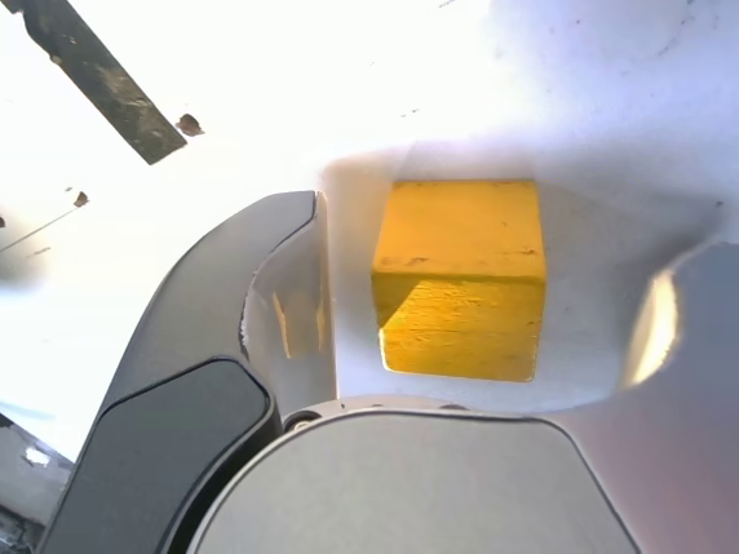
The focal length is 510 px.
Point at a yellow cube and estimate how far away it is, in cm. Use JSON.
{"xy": [459, 270], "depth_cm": 10.9}
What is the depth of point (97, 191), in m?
0.187
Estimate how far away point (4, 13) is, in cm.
14.7
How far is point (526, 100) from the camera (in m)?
0.127
